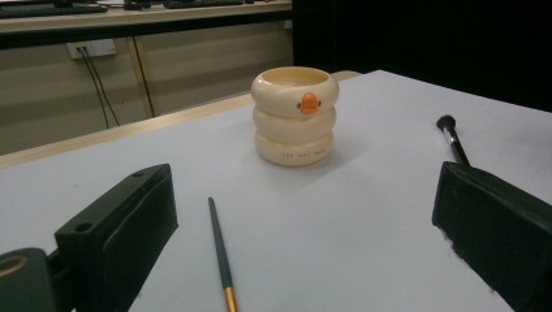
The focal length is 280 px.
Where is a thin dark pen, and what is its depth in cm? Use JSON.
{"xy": [219, 242], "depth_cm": 24.1}
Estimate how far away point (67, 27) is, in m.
0.874
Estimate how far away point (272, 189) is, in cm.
30.7
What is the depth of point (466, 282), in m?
0.209
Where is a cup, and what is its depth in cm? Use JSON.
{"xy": [293, 91], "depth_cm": 29.2}
